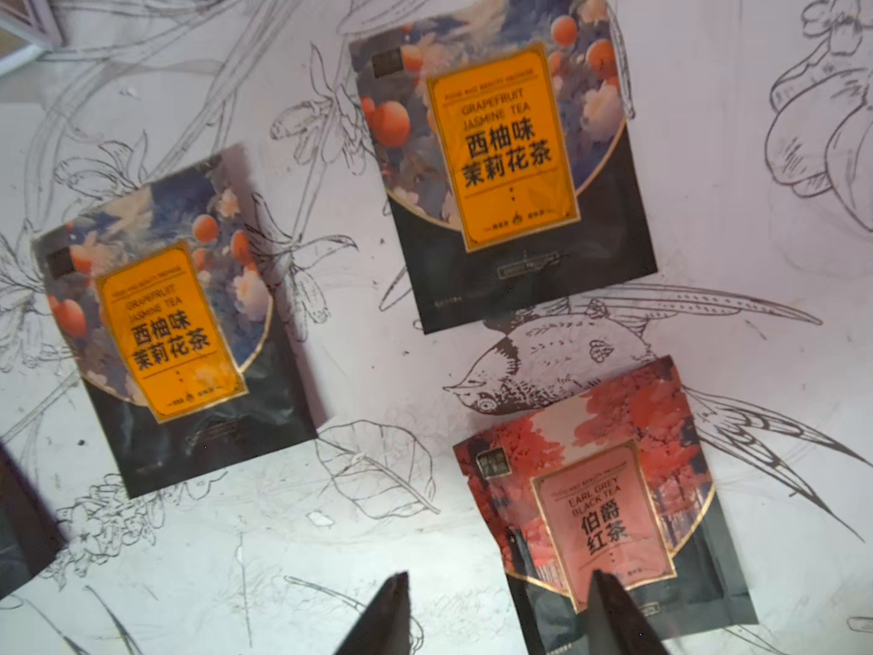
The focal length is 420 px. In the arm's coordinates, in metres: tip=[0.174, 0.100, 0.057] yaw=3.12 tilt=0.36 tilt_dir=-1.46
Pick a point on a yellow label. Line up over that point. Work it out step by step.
Yellow label: at (495, 112)
Spot straight below the gripper: (508, 507)
Gap right in the picture ≈ -0.006 m
Gap up in the picture ≈ 0.119 m
Picture right, in the arm's axes = (cos(yaw), sin(yaw)) = (cos(3.12), sin(3.12)) = (-1.000, 0.022)
Picture up, in the arm's axes = (-sin(yaw), cos(yaw)) = (-0.022, -1.000)
Move = gap right * picture right + gap up * picture up = -0.006 * (-1.000, 0.022) + 0.119 * (-0.022, -1.000) = (0.003, -0.119) m
Goal = tip + move = (0.174, 0.100) + (0.003, -0.119) = (0.177, -0.019) m
Distance to move = sqrt(0.003^2 + (-0.119)^2) = 0.119 m
Already lined up (within 0.02 m)? 0.119 >= 0.02, so no
